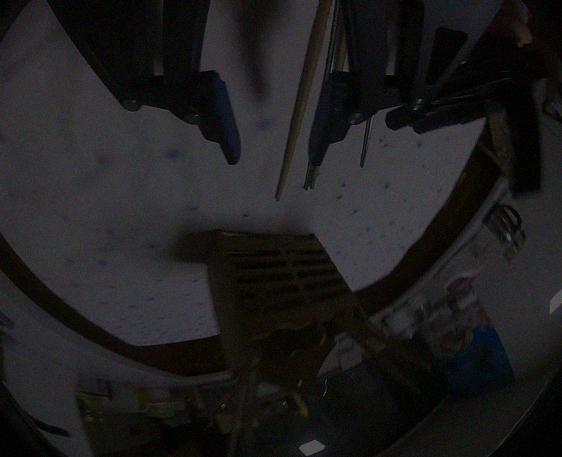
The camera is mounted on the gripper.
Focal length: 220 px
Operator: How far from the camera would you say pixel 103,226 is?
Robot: Seen from the camera, pixel 103,226 lies at a depth of 0.156 meters.
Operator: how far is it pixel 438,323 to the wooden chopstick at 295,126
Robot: The real-world distance between pixel 438,323 and the wooden chopstick at 295,126 is approximately 2.339 meters.
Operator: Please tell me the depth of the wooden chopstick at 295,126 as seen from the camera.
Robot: The wooden chopstick at 295,126 sits 0.167 meters from the camera.
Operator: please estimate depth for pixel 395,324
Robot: In camera coordinates, pixel 395,324 has a depth of 1.453 meters.
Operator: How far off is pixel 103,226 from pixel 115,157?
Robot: The distance separating pixel 115,157 and pixel 103,226 is roughly 0.075 meters.
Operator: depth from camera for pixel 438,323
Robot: In camera coordinates, pixel 438,323 has a depth of 1.477 meters.
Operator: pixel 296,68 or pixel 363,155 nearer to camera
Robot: For pixel 296,68 versus pixel 363,155, closer to the camera is pixel 296,68.
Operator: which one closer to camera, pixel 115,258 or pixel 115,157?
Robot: Of pixel 115,258 and pixel 115,157, the camera is closer to pixel 115,157.
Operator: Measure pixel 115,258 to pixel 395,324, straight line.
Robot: Straight-line distance, pixel 115,258 to pixel 395,324: 1.934 meters.
